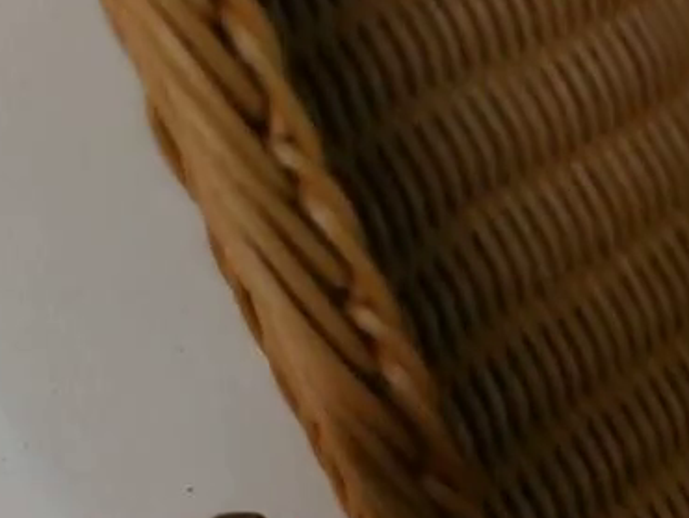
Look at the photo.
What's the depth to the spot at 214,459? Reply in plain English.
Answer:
I'd estimate 21.8 cm.
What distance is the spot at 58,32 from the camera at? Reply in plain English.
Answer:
Depth: 21.3 cm.
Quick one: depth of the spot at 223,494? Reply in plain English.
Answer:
Looks like 21.8 cm.
